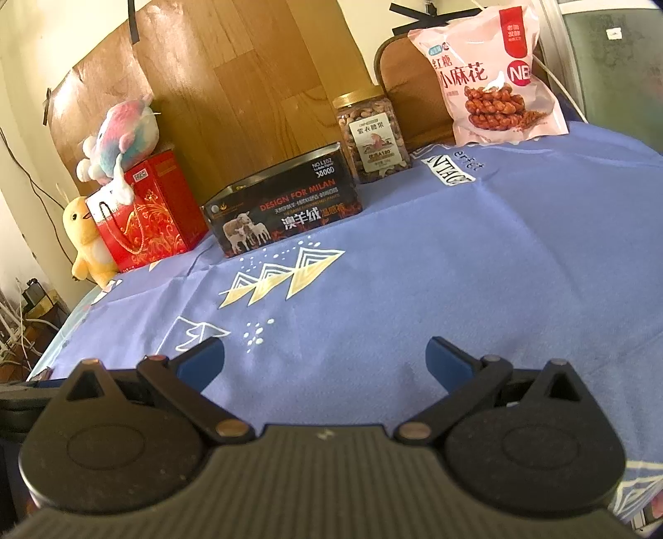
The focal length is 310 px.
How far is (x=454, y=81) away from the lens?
0.400 metres

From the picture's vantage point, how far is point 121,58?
435 mm

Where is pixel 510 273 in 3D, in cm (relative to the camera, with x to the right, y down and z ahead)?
(13.0, 0.6, 18.5)

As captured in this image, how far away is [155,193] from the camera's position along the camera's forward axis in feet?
1.556

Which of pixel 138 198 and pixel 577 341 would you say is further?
pixel 138 198

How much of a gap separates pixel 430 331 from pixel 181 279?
1.119ft

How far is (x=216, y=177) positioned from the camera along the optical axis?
588 mm

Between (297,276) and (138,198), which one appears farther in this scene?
(138,198)

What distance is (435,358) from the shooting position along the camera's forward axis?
11.6 centimetres

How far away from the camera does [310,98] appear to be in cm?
50.3

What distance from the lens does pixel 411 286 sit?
8.66 inches

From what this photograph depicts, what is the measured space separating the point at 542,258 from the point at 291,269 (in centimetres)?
23.1

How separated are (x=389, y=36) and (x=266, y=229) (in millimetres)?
417

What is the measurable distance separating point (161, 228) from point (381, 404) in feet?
1.652

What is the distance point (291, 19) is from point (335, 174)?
1.125 feet

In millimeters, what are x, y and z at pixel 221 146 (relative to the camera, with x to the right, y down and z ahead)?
(-202, -235, 554)

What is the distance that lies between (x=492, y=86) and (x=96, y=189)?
847 millimetres

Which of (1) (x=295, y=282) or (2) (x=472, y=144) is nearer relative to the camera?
(1) (x=295, y=282)

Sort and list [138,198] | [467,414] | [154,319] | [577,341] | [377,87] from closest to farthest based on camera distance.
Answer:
[467,414] < [577,341] < [154,319] < [377,87] < [138,198]

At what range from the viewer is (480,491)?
0.036m

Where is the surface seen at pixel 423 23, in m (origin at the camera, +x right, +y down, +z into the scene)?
(0.183, -0.440, 0.409)

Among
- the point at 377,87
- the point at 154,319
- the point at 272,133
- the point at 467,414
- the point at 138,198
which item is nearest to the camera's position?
the point at 467,414

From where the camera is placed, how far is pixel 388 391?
0.515 ft
